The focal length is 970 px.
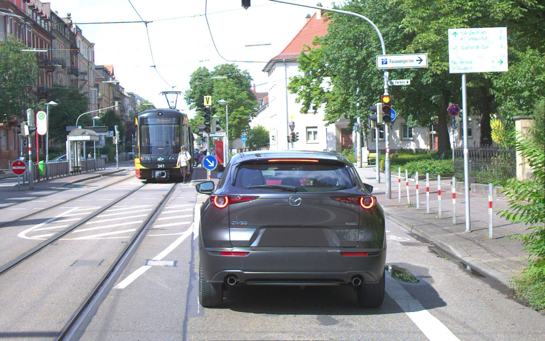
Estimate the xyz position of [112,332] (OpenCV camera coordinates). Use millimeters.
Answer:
(-1326, 1377, 8145)

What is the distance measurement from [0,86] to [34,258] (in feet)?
195

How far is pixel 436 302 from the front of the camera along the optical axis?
10219 millimetres

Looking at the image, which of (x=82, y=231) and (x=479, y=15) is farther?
(x=479, y=15)

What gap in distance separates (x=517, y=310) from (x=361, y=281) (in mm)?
2007

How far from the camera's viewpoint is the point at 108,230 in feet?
61.0

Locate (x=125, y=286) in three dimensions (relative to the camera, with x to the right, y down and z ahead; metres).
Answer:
(-1.61, 1.31, 10.80)

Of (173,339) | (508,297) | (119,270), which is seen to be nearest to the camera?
(173,339)

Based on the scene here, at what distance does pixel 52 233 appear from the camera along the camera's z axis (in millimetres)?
18213

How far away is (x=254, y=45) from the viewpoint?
63214mm

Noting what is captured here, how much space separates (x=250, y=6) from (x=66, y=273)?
17.4 meters

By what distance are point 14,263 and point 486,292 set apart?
6.37 metres

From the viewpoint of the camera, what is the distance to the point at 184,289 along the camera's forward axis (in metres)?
10.9

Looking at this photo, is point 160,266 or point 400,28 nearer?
point 160,266

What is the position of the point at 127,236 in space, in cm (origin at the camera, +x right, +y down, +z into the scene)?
(-254, 122, 1726)

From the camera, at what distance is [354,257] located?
876cm

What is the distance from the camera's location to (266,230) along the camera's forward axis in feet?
28.8

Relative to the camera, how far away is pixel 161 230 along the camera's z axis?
18.5 m

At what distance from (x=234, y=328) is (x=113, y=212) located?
52.6ft

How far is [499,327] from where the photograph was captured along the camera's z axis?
8.79m

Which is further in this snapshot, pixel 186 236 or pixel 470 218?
pixel 470 218

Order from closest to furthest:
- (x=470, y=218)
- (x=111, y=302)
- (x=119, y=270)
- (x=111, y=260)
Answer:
(x=111, y=302) → (x=119, y=270) → (x=111, y=260) → (x=470, y=218)

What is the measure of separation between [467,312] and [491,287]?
2140mm
